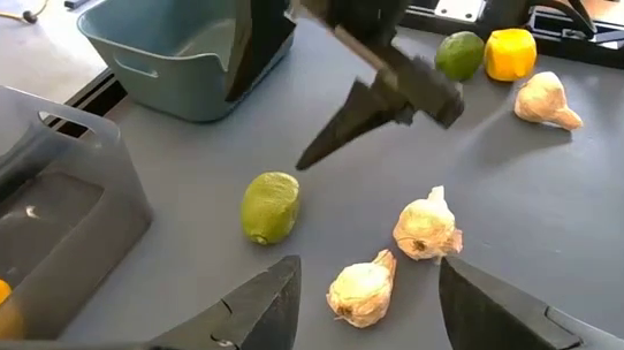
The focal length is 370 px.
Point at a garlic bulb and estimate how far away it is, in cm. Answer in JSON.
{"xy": [426, 235], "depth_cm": 24.5}
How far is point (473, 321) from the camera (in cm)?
8.3
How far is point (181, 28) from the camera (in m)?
0.418
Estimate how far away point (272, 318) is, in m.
0.078
